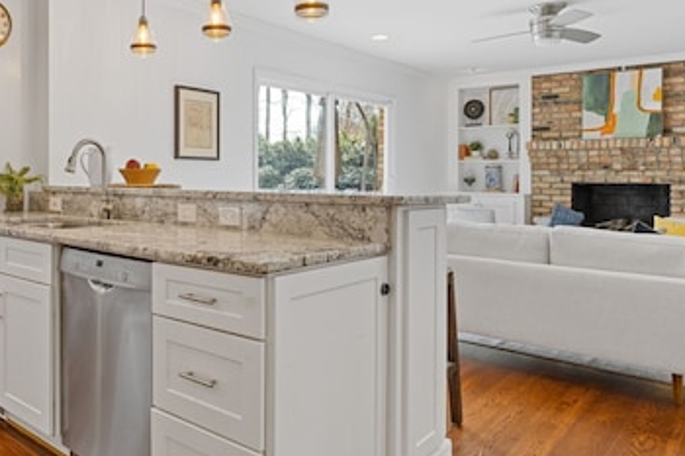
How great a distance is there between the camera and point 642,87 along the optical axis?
722 centimetres

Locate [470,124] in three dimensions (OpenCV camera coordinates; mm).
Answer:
(1682, -1436, 8455)

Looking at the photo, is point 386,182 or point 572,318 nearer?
point 572,318

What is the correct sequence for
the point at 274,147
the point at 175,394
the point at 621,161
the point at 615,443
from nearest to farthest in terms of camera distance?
1. the point at 175,394
2. the point at 615,443
3. the point at 274,147
4. the point at 621,161

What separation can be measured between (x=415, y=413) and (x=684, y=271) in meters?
1.90

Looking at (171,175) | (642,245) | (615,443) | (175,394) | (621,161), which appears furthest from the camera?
(621,161)

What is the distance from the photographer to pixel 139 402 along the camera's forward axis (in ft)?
6.55

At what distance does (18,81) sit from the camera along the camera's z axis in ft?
11.5

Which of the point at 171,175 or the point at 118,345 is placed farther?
the point at 171,175

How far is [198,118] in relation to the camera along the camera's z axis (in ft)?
15.3

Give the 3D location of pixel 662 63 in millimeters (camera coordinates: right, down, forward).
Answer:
(3462, -1852, 7162)

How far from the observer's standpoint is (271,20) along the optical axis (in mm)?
5134

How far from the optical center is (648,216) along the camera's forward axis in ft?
24.3

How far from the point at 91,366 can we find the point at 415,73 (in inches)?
254

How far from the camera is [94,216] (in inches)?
124

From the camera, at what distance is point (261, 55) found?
5.26m

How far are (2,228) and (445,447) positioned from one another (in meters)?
2.06

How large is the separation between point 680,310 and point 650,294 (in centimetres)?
13

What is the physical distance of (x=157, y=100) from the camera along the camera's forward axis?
14.1ft

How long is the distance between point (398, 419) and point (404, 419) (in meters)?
0.02

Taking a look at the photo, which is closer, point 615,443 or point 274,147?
point 615,443

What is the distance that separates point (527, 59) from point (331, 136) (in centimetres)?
262

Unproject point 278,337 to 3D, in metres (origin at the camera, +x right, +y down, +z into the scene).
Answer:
(-0.18, 0.29, 1.67)
